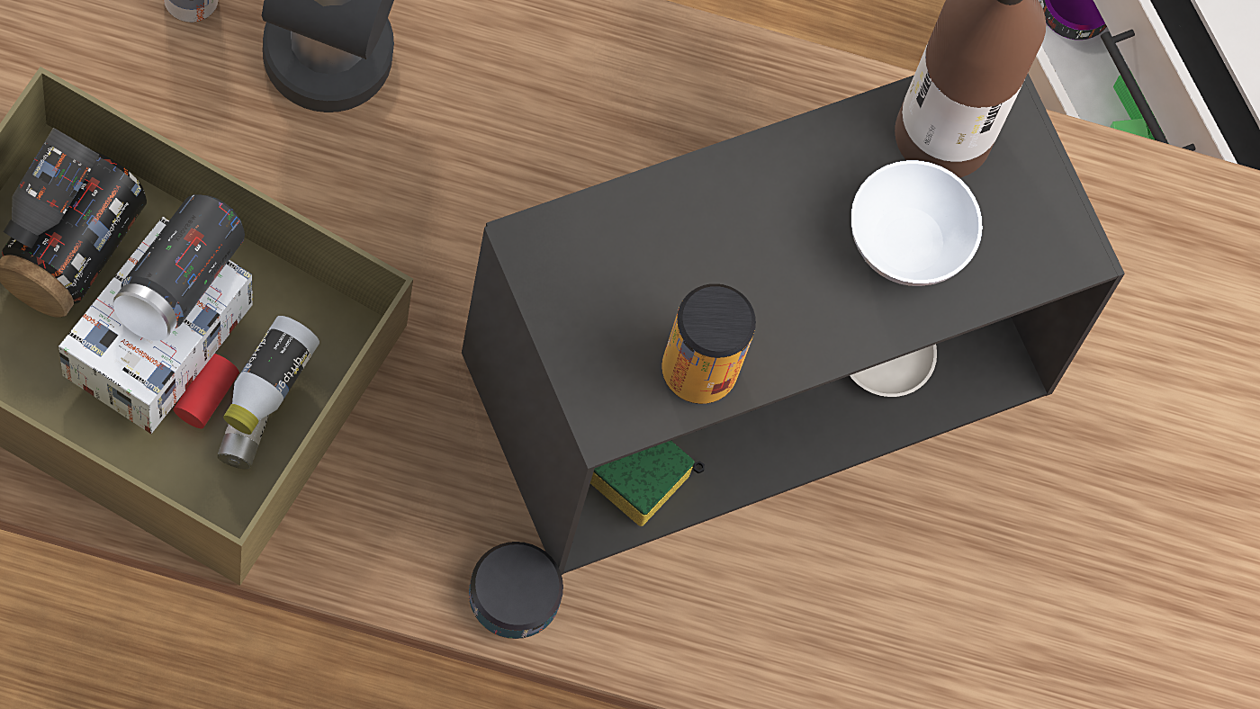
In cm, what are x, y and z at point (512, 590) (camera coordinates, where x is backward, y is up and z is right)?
(-353.9, -21.6, -10.7)

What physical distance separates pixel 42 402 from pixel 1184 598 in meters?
1.08

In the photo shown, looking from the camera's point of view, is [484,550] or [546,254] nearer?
[546,254]

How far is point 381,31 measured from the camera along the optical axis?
3.65 meters

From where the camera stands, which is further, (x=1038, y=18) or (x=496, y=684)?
(x=496, y=684)

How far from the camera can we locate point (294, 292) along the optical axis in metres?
3.65

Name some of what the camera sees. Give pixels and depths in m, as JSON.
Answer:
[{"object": "cylinder", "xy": [206, 391], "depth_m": 3.574}, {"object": "bottle", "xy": [49, 186], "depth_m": 3.518}]

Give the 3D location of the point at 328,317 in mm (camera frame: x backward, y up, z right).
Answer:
(-3648, 35, -283)

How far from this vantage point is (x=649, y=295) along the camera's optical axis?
335.6cm

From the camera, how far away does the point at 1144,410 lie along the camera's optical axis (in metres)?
3.70

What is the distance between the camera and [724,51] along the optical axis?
379.1 cm

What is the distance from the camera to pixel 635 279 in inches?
132.28

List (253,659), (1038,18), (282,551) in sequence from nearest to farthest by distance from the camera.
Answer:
1. (1038,18)
2. (282,551)
3. (253,659)

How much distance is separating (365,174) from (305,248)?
0.13 meters

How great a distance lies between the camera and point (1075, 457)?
3.68m

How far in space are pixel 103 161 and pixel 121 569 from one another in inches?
39.17

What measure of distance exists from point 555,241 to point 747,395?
215 mm

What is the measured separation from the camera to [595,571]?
3.59m
